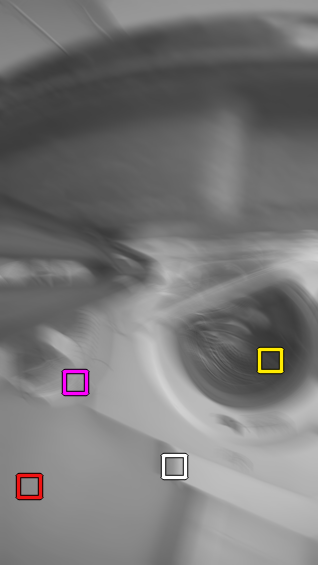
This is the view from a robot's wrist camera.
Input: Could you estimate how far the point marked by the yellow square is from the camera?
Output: approx. 31.2 inches
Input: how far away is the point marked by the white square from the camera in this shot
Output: approx. 46.2 inches
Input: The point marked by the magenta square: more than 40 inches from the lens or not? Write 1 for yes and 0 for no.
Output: 0
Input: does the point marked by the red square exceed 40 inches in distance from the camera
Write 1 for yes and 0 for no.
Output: 0
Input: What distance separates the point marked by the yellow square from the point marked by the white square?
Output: approx. 35.6 inches
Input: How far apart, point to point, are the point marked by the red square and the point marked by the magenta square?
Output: approx. 12.9 inches
